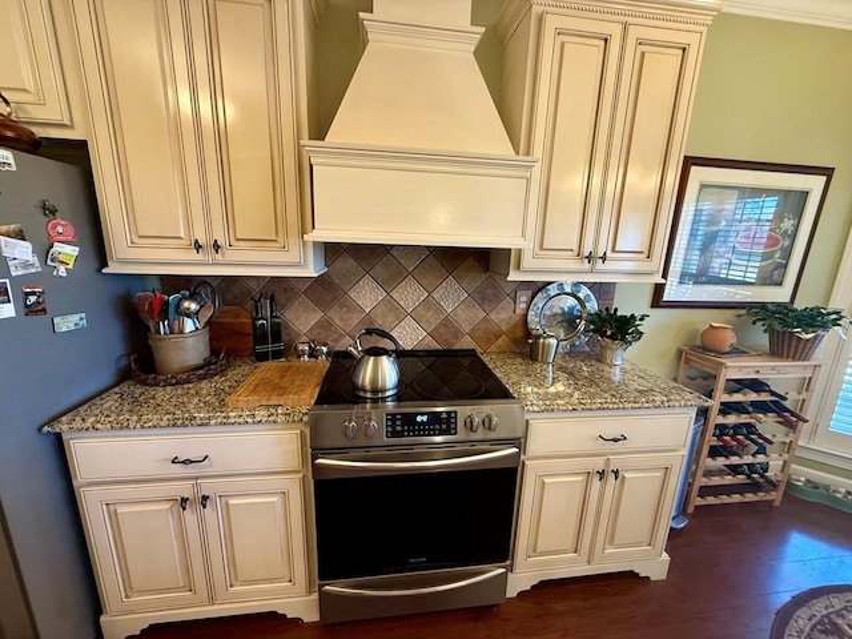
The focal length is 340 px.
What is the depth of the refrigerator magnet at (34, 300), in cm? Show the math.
Opposite edges: (34, 285), (34, 316)
Physical size ≈ 9.5 cm
Size in the image = 316 − 285 = 31 px
Distance from the camera = focal length × physical size / size in the image = 340 × 9.5 / 31 = 104.2 cm
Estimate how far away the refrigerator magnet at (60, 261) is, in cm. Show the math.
Opposite edges: (66, 243), (56, 275)
Physical size ≈ 11.5 cm
Size in the image = √((66 − 56)² + (275 − 243)²) = 34 px
Distance from the camera = focal length × physical size / size in the image = 340 × 11.5 / 34 = 115.0 cm
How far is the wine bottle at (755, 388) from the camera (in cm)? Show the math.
Opposite edges: (736, 386), (787, 396)
Physical size ≈ 32.2 cm
Size in the image = √((787 − 736)² + (396 − 386)²) = 52 px
Distance from the camera = focal length × physical size / size in the image = 340 × 32.2 / 52 = 210.5 cm
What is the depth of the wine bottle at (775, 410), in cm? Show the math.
Opposite edges: (749, 401), (799, 422)
Physical size ≈ 33.5 cm
Size in the image = √((799 − 749)² + (422 − 401)²) = 54 px
Distance from the camera = focal length × physical size / size in the image = 340 × 33.5 / 54 = 210.9 cm
